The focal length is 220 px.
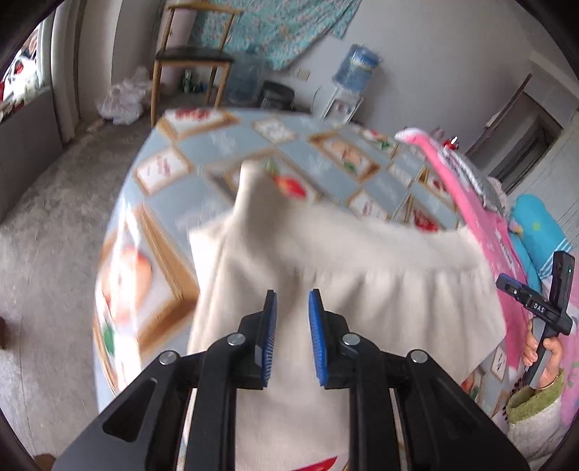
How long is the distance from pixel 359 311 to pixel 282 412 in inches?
4.04

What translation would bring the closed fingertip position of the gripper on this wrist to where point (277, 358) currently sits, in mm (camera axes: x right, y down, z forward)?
(-8, 43, 7)

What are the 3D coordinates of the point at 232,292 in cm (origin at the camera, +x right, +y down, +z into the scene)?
(-3.7, 3.2, 14.0)

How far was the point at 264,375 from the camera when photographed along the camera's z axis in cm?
6.7

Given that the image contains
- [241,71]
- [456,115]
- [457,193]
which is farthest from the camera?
[456,115]

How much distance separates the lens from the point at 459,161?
699 millimetres

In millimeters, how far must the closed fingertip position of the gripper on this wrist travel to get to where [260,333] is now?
49

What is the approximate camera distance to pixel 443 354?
0.172m

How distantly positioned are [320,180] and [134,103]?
1.250m

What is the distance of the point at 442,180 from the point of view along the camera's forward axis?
0.498 meters

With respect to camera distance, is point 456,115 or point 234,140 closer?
point 234,140

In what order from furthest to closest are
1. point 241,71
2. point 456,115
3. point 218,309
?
1. point 456,115
2. point 241,71
3. point 218,309

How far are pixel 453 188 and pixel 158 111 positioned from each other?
1.503m

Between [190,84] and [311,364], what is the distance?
5.771ft

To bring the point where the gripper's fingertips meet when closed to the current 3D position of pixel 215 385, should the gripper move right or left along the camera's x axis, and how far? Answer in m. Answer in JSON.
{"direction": "left", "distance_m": 0.022}

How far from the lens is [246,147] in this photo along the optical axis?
0.971ft

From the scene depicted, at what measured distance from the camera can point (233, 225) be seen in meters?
0.162

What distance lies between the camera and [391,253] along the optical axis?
215mm

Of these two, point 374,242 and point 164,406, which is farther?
point 374,242

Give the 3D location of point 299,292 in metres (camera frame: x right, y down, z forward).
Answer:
(0.008, 0.037, 0.170)

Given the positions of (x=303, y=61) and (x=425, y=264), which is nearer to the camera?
(x=425, y=264)

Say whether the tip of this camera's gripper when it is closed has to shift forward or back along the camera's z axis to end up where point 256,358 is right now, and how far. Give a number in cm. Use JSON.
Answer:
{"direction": "back", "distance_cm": 5.8}

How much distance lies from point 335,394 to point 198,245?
0.154m

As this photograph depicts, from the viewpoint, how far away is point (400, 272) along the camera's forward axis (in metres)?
0.203

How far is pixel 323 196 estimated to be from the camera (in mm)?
293

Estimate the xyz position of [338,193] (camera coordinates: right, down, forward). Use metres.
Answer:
(0.070, -0.072, 0.310)

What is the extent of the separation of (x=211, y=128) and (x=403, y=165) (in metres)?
0.442
